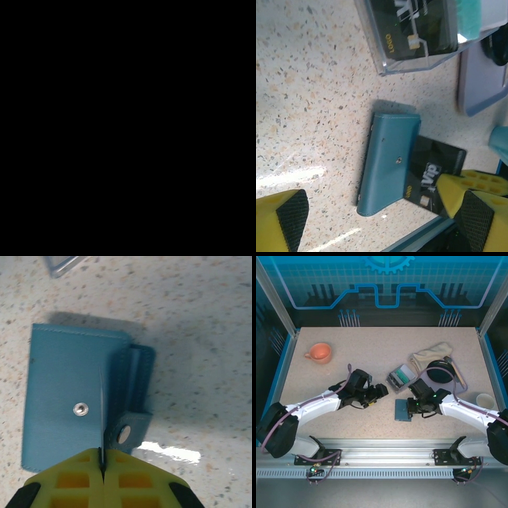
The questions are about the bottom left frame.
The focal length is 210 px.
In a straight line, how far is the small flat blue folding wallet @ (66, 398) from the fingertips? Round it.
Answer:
5 cm
